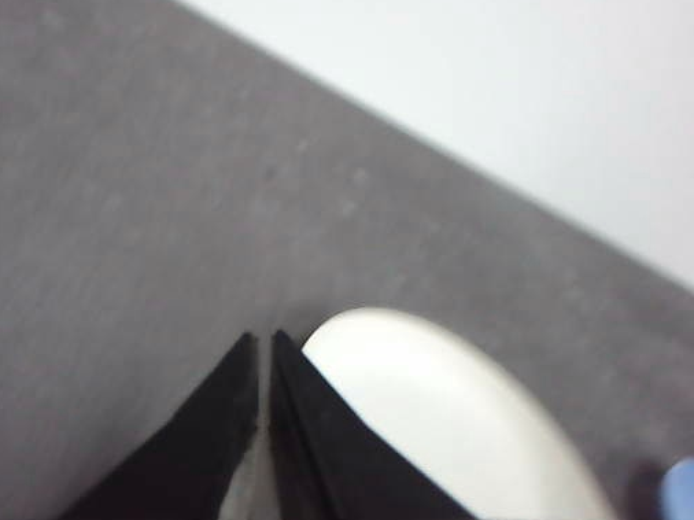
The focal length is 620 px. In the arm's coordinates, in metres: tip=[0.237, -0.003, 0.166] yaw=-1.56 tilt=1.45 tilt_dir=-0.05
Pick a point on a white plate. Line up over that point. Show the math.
White plate: at (449, 420)
Going straight down, the gripper lands: below the image
Gap right in the image ≈ 0.186 m
Gap up in the image ≈ 0.167 m
Image right, in the arm's axes = (cos(yaw), sin(yaw)) = (cos(-1.56), sin(-1.56)) = (0.011, -1.000)
Image up, in the arm's axes = (-sin(yaw), cos(yaw)) = (1.000, 0.011)
Move = gap right · image right + gap up · image up = 0.186 · (0.011, -1.000) + 0.167 · (1.000, 0.011) = (0.169, -0.184) m
Target = tip + move = (0.237, -0.003) + (0.169, -0.184) = (0.406, -0.187) m
Length of the move = √(0.169² + (-0.184)²) = 0.250 m
Lined up before the move (within 0.02 m)? 0.250 ≥ 0.02, so no
